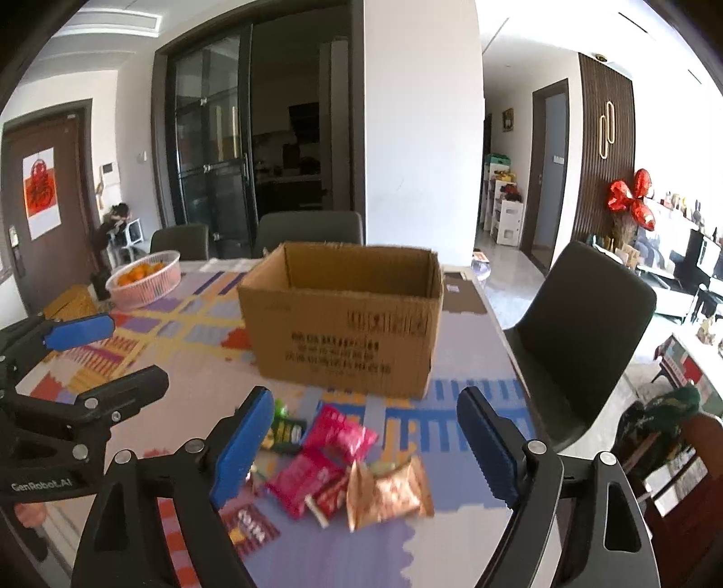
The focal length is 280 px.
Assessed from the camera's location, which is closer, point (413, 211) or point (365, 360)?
point (365, 360)

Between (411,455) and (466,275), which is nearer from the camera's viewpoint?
(411,455)

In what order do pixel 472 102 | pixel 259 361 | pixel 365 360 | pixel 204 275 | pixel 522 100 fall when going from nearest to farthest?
pixel 365 360 < pixel 259 361 < pixel 204 275 < pixel 472 102 < pixel 522 100

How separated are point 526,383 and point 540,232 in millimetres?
3124

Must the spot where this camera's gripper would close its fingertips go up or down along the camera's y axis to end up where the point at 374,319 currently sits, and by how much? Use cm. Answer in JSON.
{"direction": "up", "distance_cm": 2.9}

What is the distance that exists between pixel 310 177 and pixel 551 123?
3.07 metres

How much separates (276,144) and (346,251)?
3715mm

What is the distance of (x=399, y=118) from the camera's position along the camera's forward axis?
1.12m

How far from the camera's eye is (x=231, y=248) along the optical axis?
1.81m

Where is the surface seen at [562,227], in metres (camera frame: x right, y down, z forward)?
(1.821, -0.777, 2.015)

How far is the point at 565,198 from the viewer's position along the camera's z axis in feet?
6.29

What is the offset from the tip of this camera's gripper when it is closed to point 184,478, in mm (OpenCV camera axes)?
(-50, 8, -76)

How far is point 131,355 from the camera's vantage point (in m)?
0.40

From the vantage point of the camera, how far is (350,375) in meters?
0.34

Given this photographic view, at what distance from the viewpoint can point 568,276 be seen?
2.022 ft

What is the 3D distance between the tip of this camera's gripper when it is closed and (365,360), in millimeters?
188

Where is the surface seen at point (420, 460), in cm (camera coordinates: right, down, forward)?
(5.4, 14.8, 24.5)

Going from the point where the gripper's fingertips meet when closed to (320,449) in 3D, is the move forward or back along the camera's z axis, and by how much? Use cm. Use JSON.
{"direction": "forward", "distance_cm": 14.0}

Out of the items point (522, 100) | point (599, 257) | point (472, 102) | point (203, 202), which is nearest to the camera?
point (599, 257)

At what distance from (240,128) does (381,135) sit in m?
0.89

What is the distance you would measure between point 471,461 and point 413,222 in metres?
1.31

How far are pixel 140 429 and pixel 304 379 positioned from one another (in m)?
0.26

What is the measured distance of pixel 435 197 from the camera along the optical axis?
1.31 m

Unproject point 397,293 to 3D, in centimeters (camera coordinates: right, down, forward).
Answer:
(4.9, -2.8, 42.1)

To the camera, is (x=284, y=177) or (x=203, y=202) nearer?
(x=203, y=202)

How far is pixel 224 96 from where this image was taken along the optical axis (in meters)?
1.20

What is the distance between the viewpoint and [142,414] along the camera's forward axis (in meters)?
0.29
